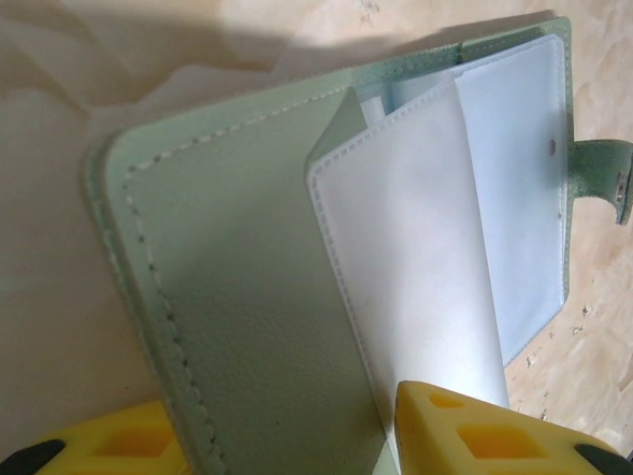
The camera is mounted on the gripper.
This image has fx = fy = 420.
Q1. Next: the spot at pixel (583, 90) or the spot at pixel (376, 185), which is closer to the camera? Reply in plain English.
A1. Closer: the spot at pixel (376, 185)

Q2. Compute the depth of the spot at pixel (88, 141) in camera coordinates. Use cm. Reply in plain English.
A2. I'd estimate 6.7 cm.

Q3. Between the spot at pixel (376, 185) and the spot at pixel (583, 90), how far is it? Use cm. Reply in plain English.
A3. The distance is about 12.1 cm.

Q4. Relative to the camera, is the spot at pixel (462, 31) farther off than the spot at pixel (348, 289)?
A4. yes

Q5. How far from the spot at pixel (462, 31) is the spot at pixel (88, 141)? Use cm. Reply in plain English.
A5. Approximately 9.7 cm.

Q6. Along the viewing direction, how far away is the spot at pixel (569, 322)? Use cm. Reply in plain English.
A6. 18.5 cm from the camera.

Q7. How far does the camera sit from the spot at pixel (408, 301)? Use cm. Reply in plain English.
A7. I'd say 9.2 cm.

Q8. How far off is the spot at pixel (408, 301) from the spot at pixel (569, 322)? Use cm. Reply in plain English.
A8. The distance is about 13.2 cm.

